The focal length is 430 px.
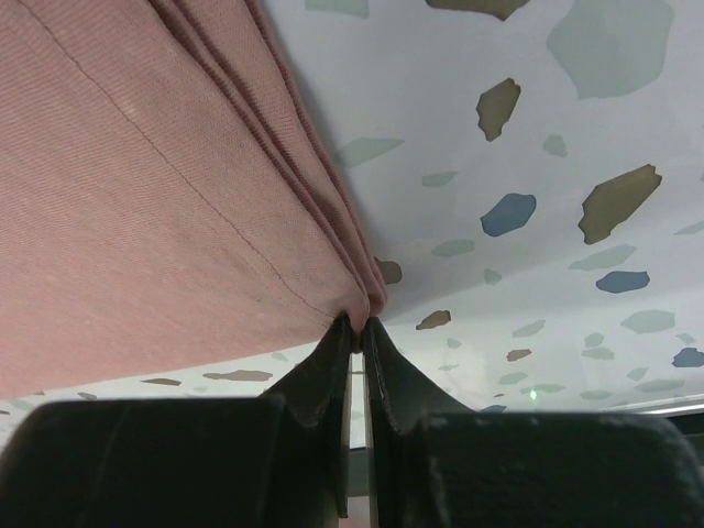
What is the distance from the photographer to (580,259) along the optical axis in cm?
12.3

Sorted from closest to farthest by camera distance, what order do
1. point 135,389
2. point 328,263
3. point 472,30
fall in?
point 472,30 → point 328,263 → point 135,389

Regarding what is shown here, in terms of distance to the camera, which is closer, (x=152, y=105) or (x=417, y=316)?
(x=152, y=105)

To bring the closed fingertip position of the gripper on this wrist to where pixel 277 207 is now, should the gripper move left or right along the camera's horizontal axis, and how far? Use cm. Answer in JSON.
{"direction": "left", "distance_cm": 1.8}

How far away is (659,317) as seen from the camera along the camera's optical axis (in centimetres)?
14.8

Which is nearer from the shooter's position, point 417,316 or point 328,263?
point 328,263

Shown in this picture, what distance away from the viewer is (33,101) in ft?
0.272

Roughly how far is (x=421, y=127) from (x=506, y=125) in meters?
0.017

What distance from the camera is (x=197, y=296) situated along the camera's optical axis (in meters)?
0.135

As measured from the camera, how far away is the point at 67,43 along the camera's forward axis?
74mm

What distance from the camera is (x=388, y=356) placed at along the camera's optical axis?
0.102 meters

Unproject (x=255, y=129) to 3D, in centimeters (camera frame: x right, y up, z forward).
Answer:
(-2.1, 2.9, 8.7)

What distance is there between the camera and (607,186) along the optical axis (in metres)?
0.101

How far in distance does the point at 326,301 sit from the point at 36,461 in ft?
0.335

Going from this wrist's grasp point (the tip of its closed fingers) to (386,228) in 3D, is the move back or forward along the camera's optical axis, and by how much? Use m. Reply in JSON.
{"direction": "back", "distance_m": 0.035}

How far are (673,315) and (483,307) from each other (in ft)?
0.219

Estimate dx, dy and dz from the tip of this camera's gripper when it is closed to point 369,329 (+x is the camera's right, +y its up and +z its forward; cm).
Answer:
(0.4, 0.1, -2.4)

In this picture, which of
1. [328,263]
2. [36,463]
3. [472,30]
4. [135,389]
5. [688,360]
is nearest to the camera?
[36,463]

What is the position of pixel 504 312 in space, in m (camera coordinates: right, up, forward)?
(0.049, -0.014, 0.147)

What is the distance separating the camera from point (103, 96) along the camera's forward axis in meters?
0.081

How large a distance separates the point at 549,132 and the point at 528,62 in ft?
0.057

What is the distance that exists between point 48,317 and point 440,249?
0.136m

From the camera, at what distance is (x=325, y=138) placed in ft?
0.301

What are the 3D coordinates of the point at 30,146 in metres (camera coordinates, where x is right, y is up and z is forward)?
(-0.071, 0.026, 0.091)

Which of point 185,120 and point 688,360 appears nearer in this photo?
point 185,120

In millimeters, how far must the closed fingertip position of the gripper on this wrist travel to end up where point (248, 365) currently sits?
62

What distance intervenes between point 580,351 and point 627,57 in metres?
0.122
